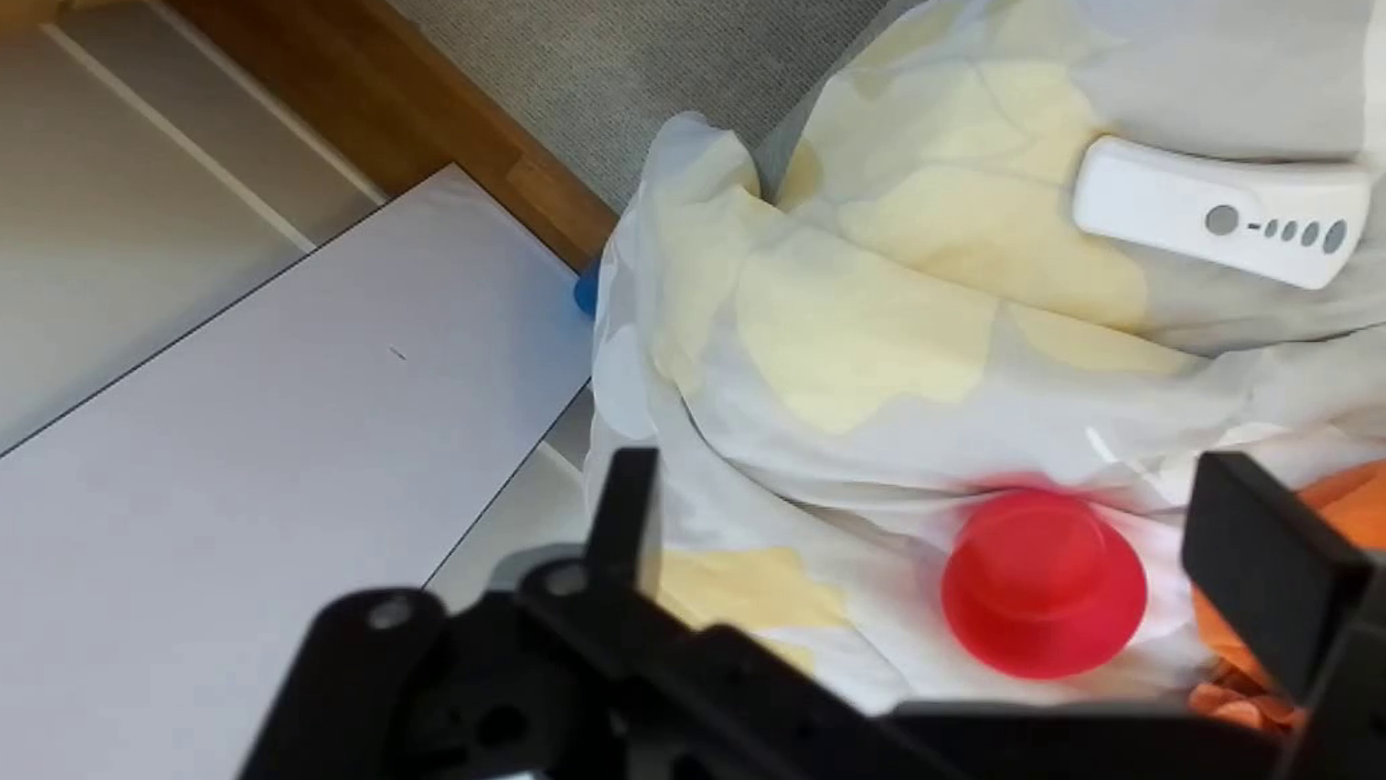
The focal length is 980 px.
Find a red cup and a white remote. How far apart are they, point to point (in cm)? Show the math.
Red cup: at (1044, 591), depth: about 61.3 cm
White remote: at (1265, 219), depth: about 47.9 cm
Gap in the image plane: about 22.1 cm
Depth gap = 61.3 - 47.9 = 13.4 cm
Total distance = sqrt(gap in the image plane^2 + depth gap^2) = sqrt(22.1^2 + 13.4^2) = 25.8 cm
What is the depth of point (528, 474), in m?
1.180
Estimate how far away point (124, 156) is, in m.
1.188
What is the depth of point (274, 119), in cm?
140.2
